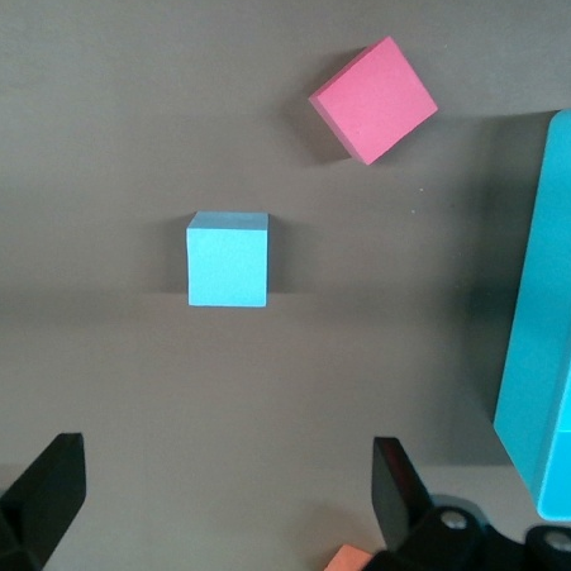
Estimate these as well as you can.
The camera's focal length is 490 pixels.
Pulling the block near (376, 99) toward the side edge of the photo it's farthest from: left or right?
left

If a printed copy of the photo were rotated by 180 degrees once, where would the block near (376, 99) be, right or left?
left

